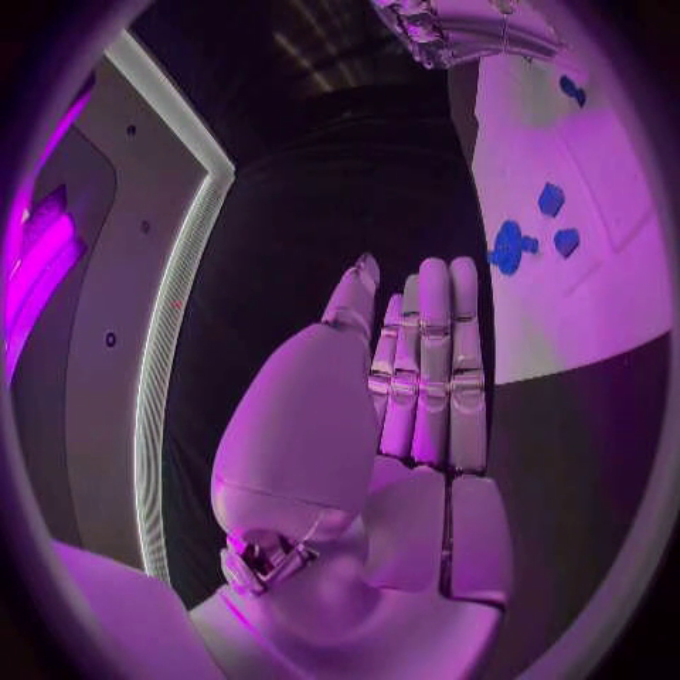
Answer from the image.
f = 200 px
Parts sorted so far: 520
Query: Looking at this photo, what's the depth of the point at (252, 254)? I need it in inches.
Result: About 41.0 inches.
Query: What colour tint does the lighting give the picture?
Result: A strong purple-pink tint.
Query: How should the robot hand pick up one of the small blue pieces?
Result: Pinch it gently between thumb and fingertips.
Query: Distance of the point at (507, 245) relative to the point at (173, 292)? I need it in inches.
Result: About 79.6 inches.
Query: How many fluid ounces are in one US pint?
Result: There are 16 US fluid ounces in one US pint.
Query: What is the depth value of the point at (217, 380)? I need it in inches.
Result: About 38.7 inches.
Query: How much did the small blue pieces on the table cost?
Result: I can't tell the price of the blue pieces from a photo.
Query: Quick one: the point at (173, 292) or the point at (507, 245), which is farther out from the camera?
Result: The point at (173, 292).
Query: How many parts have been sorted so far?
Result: 520 parts.
